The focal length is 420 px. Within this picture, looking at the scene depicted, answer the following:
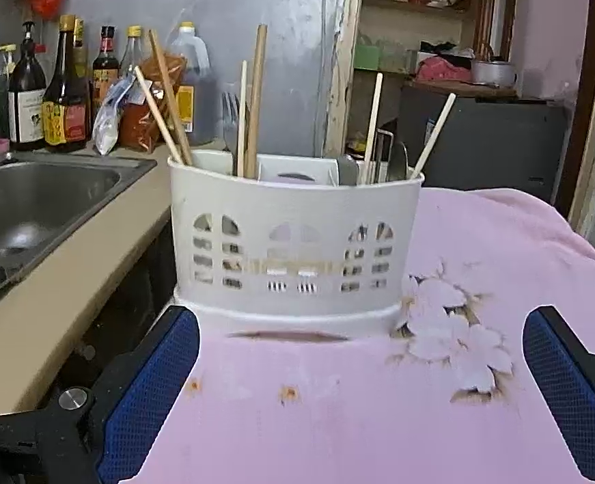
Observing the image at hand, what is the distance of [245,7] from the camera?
791mm

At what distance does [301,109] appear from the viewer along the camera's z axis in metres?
0.886

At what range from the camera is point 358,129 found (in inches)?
87.01

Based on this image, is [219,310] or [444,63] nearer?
[219,310]

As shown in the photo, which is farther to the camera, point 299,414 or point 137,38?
point 137,38

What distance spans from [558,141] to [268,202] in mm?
1402

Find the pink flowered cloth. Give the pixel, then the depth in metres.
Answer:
[355, 450], 0.224 metres

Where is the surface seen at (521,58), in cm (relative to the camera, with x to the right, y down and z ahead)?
(101.6, -83.1, 158.9)

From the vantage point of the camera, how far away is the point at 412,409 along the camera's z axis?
25.3 centimetres

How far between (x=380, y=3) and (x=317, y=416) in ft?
7.104

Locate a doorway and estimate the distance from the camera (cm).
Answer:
(492, 27), 178.1 cm

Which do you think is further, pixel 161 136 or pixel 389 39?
pixel 389 39

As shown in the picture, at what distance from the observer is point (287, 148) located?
3.029ft

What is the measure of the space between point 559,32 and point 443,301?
1.493m

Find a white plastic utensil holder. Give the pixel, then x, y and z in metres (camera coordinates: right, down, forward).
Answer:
[295,245], at (-0.001, 0.003, 0.286)

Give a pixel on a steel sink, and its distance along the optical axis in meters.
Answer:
[7,204], 0.659 meters

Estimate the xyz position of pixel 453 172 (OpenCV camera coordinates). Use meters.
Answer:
(0.507, -0.221, 1.284)

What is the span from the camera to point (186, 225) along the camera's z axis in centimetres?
29.2

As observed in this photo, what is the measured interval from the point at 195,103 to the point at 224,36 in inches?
6.78

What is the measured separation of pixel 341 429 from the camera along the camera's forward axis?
9.47 inches

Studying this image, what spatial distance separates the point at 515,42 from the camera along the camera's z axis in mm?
1650
